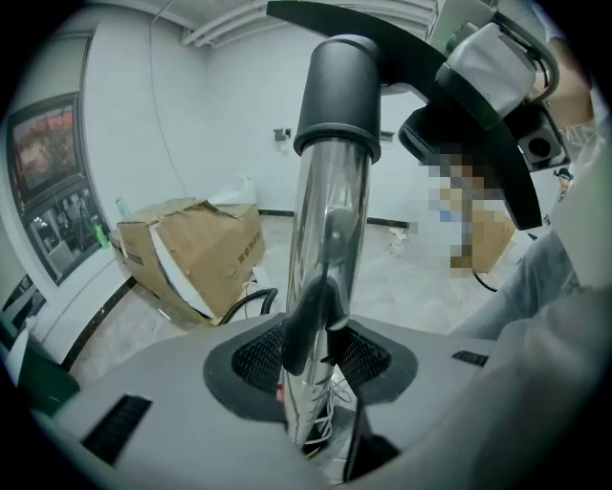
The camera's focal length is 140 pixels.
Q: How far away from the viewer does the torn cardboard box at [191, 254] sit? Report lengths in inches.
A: 20.1 in.
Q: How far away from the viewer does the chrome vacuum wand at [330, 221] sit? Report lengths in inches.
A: 3.3 in.
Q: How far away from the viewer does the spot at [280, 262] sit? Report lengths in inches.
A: 47.1 in.
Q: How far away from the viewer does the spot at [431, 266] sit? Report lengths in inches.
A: 42.6 in.
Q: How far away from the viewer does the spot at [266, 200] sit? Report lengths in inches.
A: 74.5 in.
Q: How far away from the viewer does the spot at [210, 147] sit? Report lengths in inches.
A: 59.0 in.
